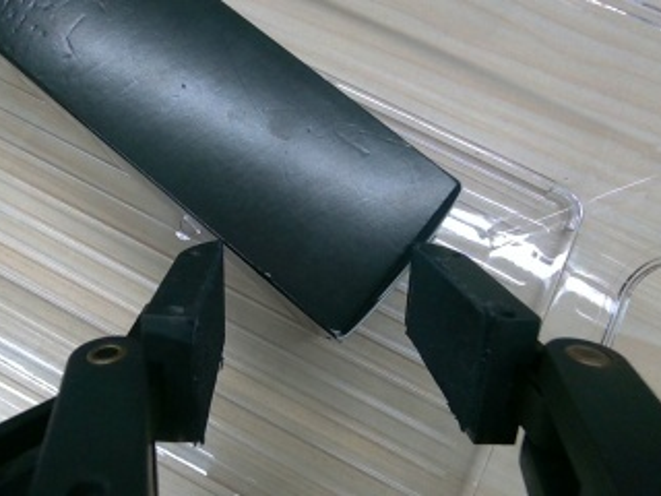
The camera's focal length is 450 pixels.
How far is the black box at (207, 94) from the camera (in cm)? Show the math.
True span ≈ 4.9 cm
Edge pixels: (142, 172), (261, 31)
Span in the image = √((261 - 142)² + (172 - 31)²) = 185 px
Distance from the camera = focal length · true span / span in the image = 450 · 4.9 / 185 = 11.9 cm
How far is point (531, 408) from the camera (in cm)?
7.0
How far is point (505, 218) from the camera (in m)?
0.168
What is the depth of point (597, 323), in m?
0.161
